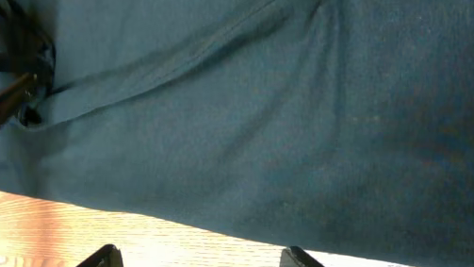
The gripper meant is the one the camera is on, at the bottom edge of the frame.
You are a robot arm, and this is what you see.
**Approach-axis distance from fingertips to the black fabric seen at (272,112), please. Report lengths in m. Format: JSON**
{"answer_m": 0.090}

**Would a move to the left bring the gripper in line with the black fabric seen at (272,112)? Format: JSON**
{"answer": false}

